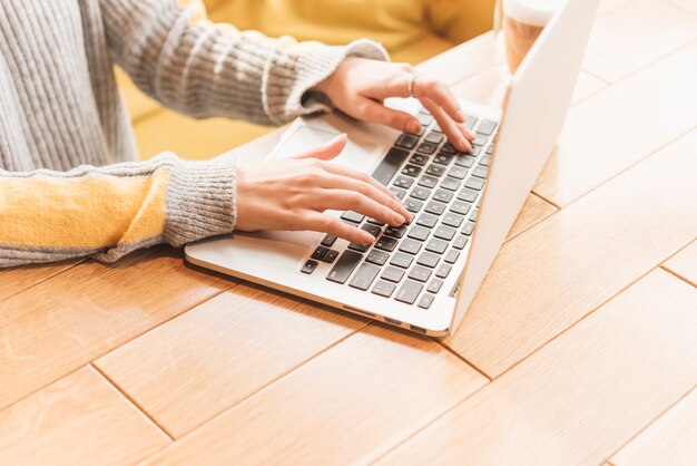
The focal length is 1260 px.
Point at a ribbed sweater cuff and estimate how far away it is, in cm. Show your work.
Pixel: (308, 76)
Opposite edges: (265, 108), (371, 40)
Span in pixels = sqrt((371 - 265)^2 + (108 - 40)^2) = 126 px
True span ≈ 12.2 cm
Depth = focal length * true span / span in pixels = 1260 * 12.2 / 126 = 122.0 cm
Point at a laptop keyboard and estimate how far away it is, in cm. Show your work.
Pixel: (430, 226)
Opposite edges: (363, 289), (486, 119)
Span in pixels = sqrt((486 - 363)^2 + (289 - 119)^2) = 210 px
True span ≈ 17.4 cm
Depth = focal length * true span / span in pixels = 1260 * 17.4 / 210 = 104.4 cm
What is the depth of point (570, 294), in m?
1.01
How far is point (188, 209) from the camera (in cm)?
103.7
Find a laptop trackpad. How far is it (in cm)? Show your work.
Pixel: (322, 136)
Opposite edges: (283, 138), (376, 157)
Span in pixels = sqrt((376 - 283)^2 + (157 - 138)^2) = 95 px
True span ≈ 8.7 cm
Depth = focal length * true span / span in pixels = 1260 * 8.7 / 95 = 115.4 cm
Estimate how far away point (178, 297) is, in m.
1.01
